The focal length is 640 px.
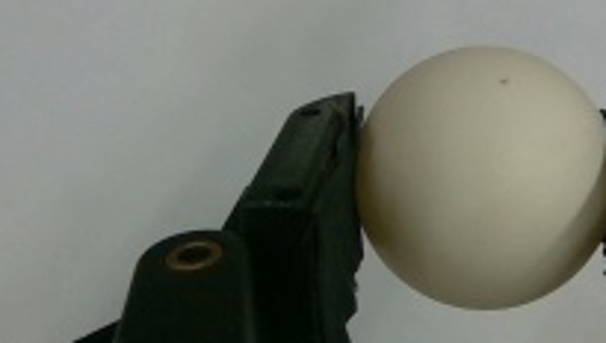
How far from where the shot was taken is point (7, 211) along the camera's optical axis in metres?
0.265

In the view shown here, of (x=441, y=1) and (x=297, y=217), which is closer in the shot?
(x=297, y=217)

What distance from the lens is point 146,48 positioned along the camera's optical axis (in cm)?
28.1

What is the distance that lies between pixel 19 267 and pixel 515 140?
0.222 meters

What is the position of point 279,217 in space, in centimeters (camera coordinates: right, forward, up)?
(-0.2, 7.6, -0.5)

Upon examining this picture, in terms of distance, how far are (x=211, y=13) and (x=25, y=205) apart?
0.104 meters

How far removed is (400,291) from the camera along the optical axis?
0.782ft

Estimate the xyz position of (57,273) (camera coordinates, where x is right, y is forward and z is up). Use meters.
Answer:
(-0.086, 0.255, -0.036)

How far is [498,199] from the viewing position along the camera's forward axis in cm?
8.1

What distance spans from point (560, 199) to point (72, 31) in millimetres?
251

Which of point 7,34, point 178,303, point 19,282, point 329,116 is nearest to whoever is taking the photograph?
point 178,303

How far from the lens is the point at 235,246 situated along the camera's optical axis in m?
0.076

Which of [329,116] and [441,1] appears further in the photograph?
[441,1]

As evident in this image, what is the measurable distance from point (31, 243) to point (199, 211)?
6.1 cm

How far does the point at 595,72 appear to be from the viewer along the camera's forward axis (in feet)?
0.836

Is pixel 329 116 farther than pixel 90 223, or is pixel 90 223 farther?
pixel 90 223

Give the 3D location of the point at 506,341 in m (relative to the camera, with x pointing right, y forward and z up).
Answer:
(0.074, 0.228, -0.062)

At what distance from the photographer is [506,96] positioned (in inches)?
3.20

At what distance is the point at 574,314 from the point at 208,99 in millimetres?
166

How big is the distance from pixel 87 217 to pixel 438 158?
0.668 ft

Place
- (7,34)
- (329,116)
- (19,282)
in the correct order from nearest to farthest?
(329,116) → (19,282) → (7,34)

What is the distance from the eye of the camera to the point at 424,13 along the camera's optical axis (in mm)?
272

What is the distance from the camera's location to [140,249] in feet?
0.835
